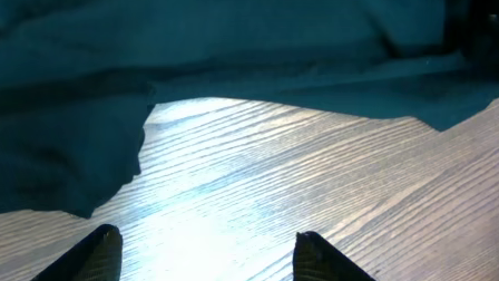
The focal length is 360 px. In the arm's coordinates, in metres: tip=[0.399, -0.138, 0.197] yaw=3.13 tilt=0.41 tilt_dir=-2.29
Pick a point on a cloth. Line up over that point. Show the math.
Cloth: at (136, 10)
Spot straight below the gripper: (141, 121)
Gap right in the picture ≈ -0.002 m
Gap up in the picture ≈ 0.084 m
Picture right, in the arm's axes = (cos(yaw), sin(yaw)) = (cos(3.13), sin(3.13)) = (-1.000, 0.012)
Picture up, in the arm's axes = (-sin(yaw), cos(yaw)) = (-0.012, -1.000)
Move = gap right · picture right + gap up · picture up = -0.002 · (-1.000, 0.012) + 0.084 · (-0.012, -1.000) = (0.001, -0.084) m
New position = tip + move = (0.399, -0.138) + (0.001, -0.084) = (0.400, -0.222) m
Distance to move = √(0.001² + (-0.084)²) = 0.084 m
Lined up already (within 0.02 m)? 0.084 ≥ 0.02, so no
